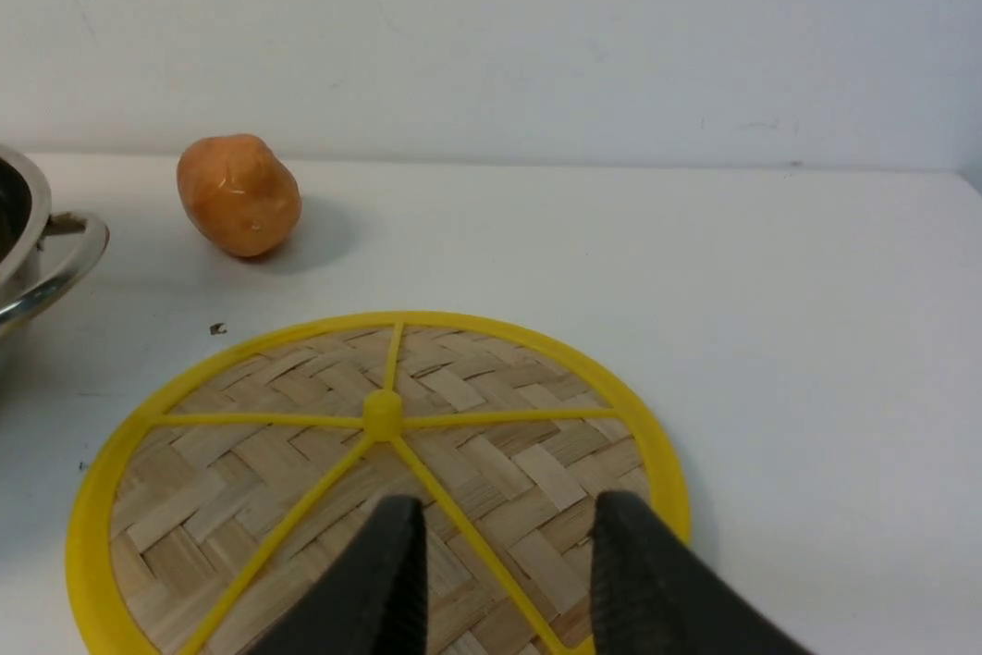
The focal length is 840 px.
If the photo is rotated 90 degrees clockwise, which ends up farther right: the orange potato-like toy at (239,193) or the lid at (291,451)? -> the orange potato-like toy
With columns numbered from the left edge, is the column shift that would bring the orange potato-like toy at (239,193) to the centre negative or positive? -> positive
